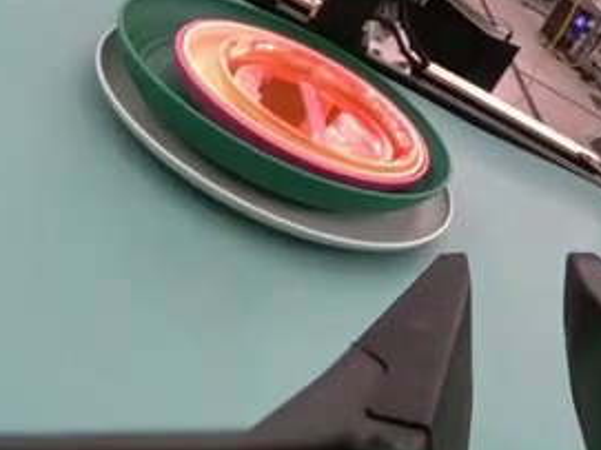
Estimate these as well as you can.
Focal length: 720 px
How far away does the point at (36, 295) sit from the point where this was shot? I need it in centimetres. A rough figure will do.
roughly 31 centimetres
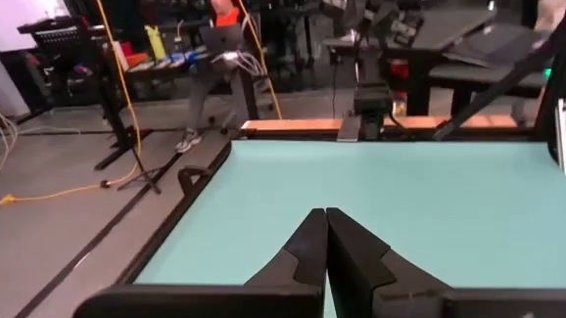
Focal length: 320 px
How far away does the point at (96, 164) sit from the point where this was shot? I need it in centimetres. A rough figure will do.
roughly 288 centimetres
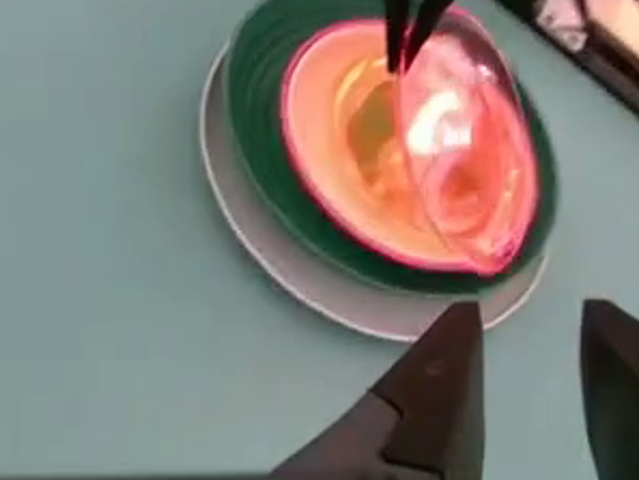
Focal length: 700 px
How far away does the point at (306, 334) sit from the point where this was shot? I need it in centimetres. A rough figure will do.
roughly 42 centimetres
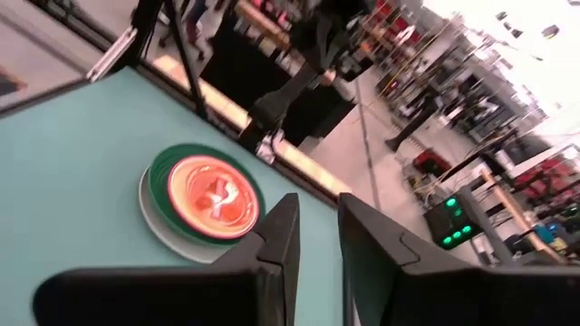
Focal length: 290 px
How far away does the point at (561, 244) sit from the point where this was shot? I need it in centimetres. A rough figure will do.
roughly 292 centimetres
